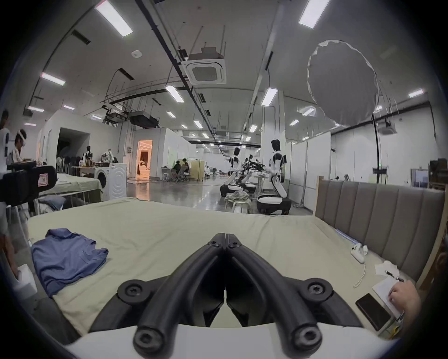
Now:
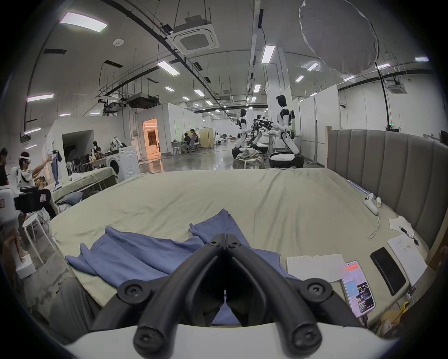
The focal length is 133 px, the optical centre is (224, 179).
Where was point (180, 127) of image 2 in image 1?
[173, 154]
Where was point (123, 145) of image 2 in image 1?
[115, 160]
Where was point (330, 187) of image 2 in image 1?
[319, 237]
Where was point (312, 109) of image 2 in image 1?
[304, 154]
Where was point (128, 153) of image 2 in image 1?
[118, 170]
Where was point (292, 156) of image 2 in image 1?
[280, 199]
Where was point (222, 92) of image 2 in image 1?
[220, 127]
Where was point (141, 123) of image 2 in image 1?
[136, 141]
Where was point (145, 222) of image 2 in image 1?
[130, 260]
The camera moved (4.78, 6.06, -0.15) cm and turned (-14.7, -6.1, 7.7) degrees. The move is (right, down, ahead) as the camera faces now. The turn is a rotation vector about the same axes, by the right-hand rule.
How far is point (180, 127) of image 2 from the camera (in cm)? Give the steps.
Match in image 1: (173, 154)
Lens distortion: small
Corrected for the turn = (173, 154) rotated by (14.7, 6.1, -7.7) degrees = (180, 125)
Shift in y = 125 - 127 = -2 px, too small to triangulate
Depth ~ 761.7 cm
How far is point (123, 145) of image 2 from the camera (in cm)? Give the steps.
Match in image 1: (115, 160)
Lens distortion: too large to triangulate
Depth ~ 244.0 cm
